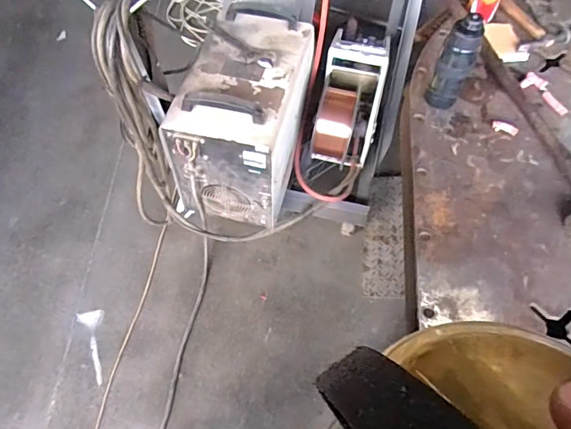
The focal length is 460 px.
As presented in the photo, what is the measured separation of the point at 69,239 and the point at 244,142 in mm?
885

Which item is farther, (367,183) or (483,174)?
(367,183)

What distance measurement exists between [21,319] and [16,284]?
0.139m

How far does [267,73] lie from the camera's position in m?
1.184

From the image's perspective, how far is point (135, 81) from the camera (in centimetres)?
95.4

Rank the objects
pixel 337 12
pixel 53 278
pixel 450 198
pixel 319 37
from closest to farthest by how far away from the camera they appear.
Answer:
pixel 450 198
pixel 319 37
pixel 53 278
pixel 337 12

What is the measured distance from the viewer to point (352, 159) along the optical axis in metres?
1.517

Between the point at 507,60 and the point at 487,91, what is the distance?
14.1 centimetres

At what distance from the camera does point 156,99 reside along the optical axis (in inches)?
44.68

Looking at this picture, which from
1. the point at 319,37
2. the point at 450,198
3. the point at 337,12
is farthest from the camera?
the point at 337,12

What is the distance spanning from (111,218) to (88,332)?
0.412 m

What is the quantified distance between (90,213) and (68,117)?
0.460 m

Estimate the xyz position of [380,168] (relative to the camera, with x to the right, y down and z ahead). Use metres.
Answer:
(0.340, -0.169, 1.671)

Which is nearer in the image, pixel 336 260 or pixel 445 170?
pixel 445 170

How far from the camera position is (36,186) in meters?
1.691

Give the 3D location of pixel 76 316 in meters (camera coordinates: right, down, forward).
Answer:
(-0.675, 0.327, 1.440)

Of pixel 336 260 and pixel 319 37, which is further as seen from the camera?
pixel 336 260

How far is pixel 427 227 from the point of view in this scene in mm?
990

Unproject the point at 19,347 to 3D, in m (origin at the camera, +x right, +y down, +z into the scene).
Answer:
(-0.846, 0.424, 1.410)

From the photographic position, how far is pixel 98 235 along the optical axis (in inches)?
62.51

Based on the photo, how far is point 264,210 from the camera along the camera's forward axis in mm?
1314

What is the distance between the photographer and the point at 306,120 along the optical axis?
4.852 ft

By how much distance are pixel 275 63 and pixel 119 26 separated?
44.7 cm
